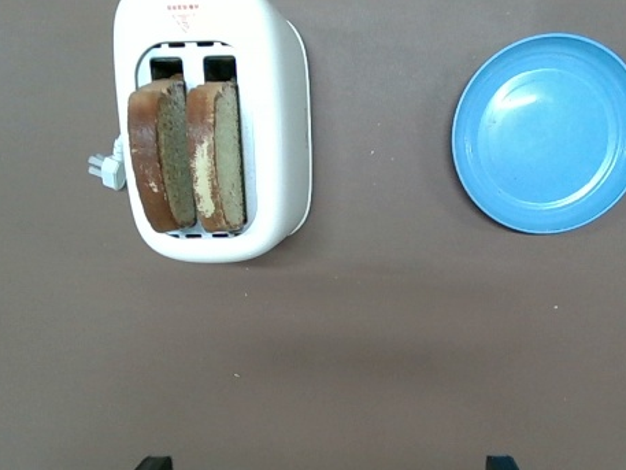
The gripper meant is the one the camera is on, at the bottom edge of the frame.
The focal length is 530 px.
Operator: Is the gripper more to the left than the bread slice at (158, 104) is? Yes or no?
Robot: No.
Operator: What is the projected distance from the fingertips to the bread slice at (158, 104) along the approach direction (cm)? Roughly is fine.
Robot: 20 centimetres.
